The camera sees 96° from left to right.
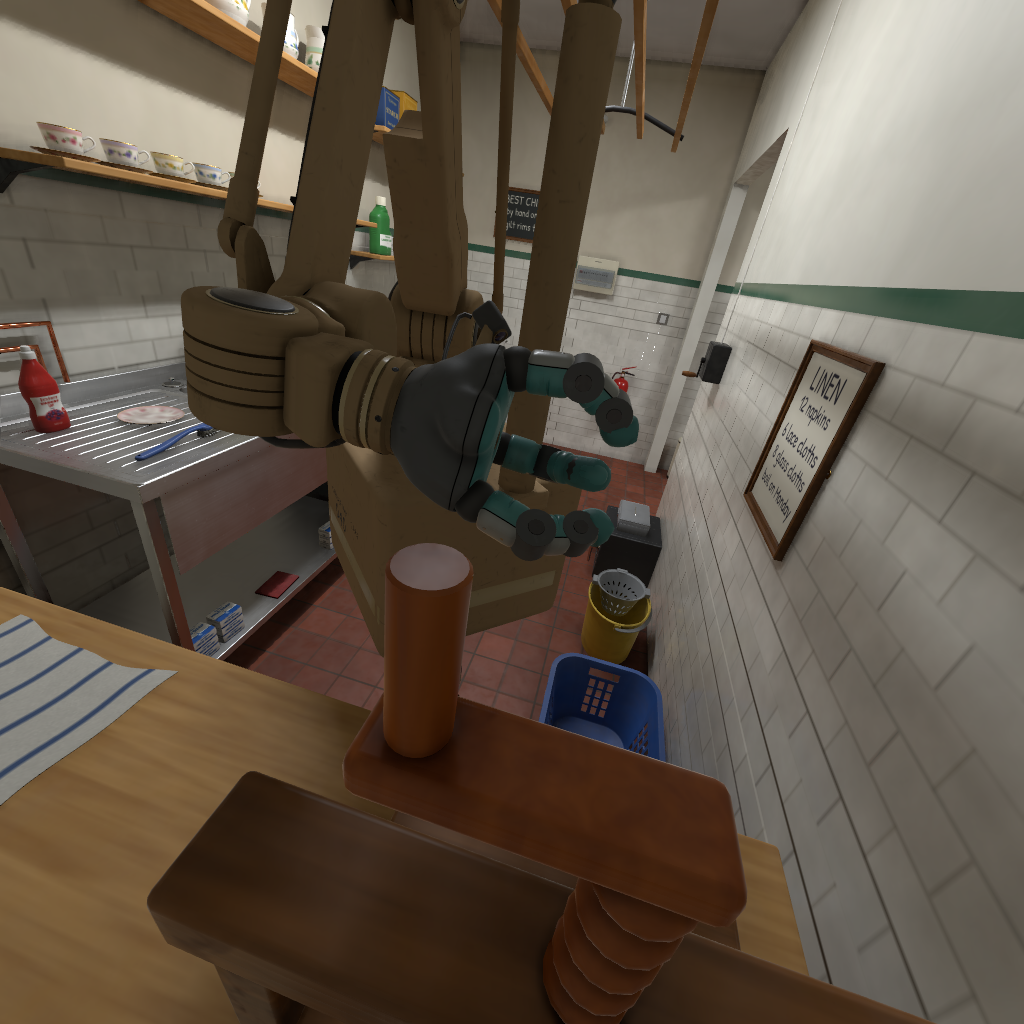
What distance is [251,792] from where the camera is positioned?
0.856 ft

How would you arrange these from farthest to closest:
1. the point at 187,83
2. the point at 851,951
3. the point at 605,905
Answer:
1. the point at 187,83
2. the point at 851,951
3. the point at 605,905

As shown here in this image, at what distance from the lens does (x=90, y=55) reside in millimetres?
1290

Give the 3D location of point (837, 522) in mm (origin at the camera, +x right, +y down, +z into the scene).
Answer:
(594, 19, 832)

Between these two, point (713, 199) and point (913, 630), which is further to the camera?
point (713, 199)

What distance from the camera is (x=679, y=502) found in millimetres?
2252

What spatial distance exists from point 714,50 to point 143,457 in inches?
150.30

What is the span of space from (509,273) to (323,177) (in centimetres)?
389.2

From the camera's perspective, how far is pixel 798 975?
226mm

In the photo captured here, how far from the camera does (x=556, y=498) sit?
0.712m

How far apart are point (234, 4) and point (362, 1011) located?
2386 mm

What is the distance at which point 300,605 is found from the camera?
2059 millimetres

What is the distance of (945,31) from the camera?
887mm

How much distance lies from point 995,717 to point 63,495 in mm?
2234

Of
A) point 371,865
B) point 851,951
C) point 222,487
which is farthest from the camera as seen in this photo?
point 222,487

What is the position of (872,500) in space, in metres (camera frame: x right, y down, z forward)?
(0.591, -0.019, 0.747)

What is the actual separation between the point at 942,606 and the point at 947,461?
0.648ft

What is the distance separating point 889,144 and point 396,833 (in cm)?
152.6

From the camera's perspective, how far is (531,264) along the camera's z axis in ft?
1.647

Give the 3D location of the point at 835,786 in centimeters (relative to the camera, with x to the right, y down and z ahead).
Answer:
(47.3, 40.1, 66.6)

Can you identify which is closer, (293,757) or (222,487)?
(293,757)

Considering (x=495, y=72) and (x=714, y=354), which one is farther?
(x=495, y=72)

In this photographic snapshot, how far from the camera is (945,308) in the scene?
68.8 cm
